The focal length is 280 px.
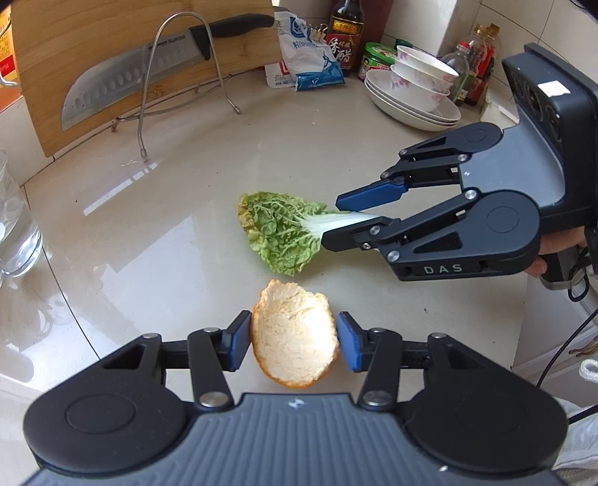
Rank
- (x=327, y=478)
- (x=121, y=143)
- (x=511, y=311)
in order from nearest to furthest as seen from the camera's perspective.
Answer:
(x=327, y=478), (x=511, y=311), (x=121, y=143)

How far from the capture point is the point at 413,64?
325 mm

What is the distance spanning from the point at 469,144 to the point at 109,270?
11.33 inches

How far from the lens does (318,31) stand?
385mm

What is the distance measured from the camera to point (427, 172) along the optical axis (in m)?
0.176

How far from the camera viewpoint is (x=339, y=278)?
0.220m

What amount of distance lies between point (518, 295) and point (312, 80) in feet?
1.429

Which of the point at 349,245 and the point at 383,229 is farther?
the point at 349,245

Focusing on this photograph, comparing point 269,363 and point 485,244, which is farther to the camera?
point 269,363

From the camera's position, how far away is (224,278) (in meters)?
0.205

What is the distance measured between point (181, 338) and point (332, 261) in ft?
0.432

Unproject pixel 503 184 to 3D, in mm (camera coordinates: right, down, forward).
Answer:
(114, -37, 119)

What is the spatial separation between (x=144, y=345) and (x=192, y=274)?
124 millimetres

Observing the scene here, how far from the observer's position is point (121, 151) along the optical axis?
26.9cm

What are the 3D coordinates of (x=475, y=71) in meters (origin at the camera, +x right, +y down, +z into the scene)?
(0.445, -0.448, 0.474)

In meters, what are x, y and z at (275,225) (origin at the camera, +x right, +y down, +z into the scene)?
(-0.015, -0.020, 0.203)

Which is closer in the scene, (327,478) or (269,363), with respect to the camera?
(327,478)

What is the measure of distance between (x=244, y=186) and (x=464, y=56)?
1.780 feet

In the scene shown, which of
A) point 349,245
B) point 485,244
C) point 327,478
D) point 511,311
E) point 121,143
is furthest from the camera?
point 121,143

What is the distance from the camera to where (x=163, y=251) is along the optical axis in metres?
0.208

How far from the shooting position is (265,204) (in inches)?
8.24

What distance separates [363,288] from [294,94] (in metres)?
0.340

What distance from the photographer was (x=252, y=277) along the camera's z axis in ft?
0.687
